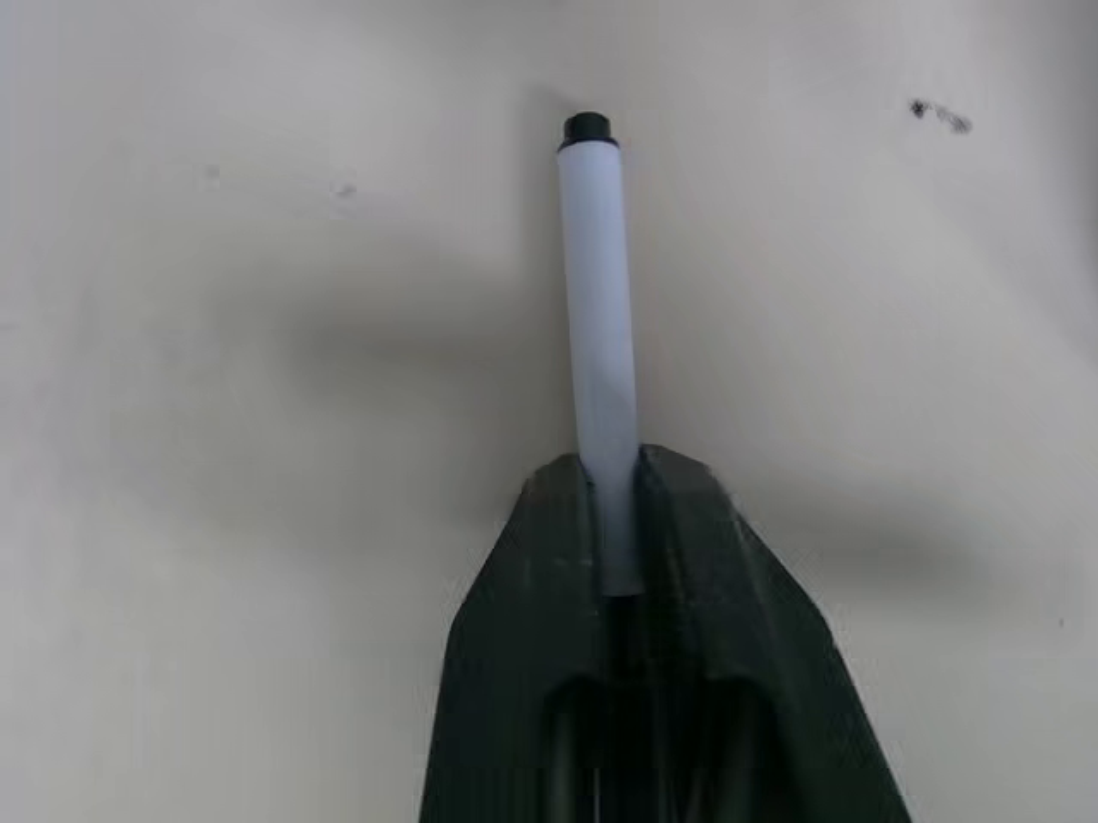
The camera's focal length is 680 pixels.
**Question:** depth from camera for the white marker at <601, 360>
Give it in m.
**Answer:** About 0.091 m from the camera.

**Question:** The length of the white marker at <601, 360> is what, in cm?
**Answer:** around 6.1 cm

